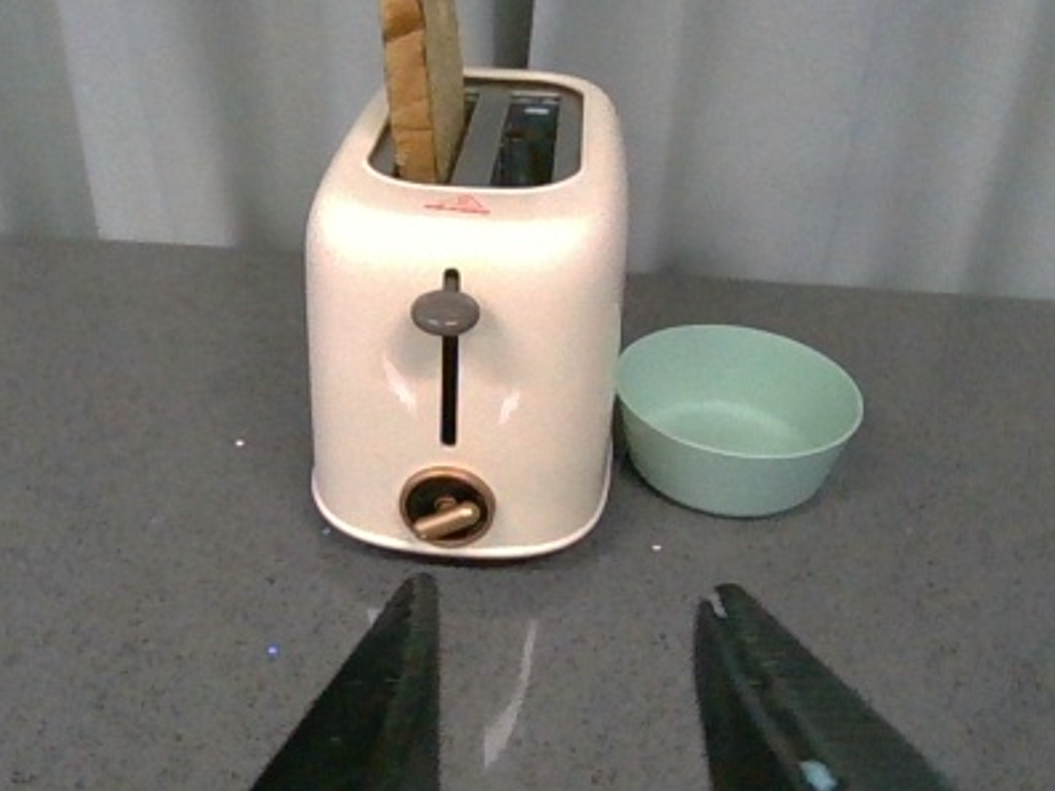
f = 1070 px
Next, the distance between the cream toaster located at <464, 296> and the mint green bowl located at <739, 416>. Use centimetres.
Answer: 25.3 cm
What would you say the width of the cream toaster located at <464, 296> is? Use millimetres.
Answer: 121 mm
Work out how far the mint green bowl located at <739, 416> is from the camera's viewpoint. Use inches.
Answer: 22.6 in
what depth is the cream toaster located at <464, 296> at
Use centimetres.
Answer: 37.3 cm
